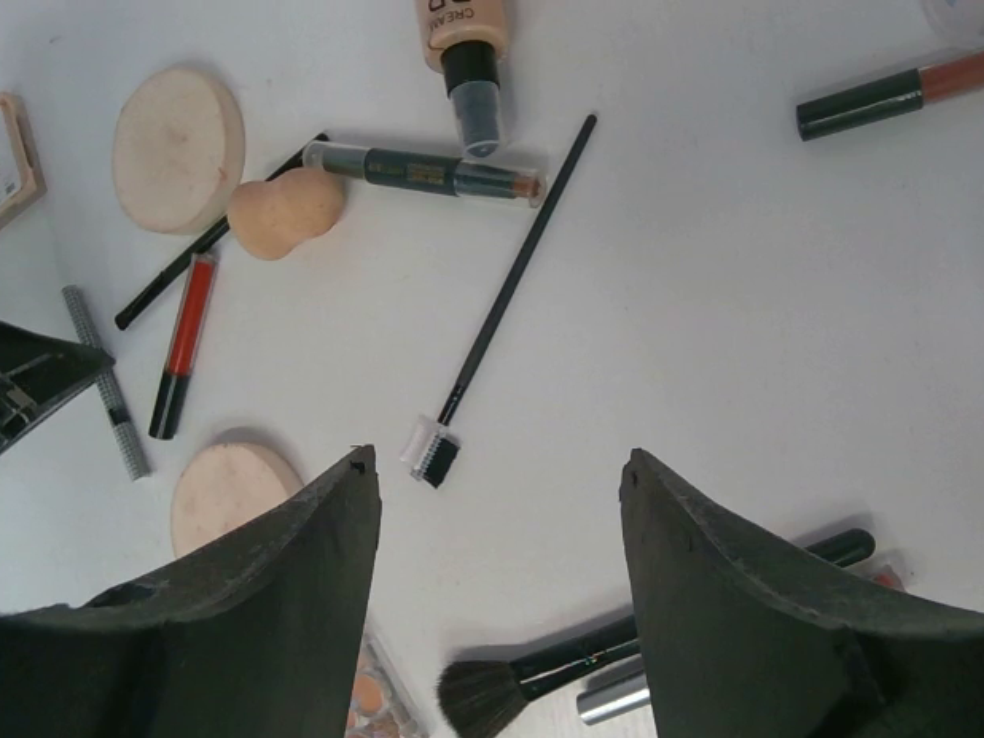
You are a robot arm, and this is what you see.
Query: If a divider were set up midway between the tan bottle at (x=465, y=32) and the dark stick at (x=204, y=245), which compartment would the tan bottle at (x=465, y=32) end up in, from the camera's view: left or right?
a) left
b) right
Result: b
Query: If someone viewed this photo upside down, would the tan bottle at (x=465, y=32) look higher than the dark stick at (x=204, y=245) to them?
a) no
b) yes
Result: a
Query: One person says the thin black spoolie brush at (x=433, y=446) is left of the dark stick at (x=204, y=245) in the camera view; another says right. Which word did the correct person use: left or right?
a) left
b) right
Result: b
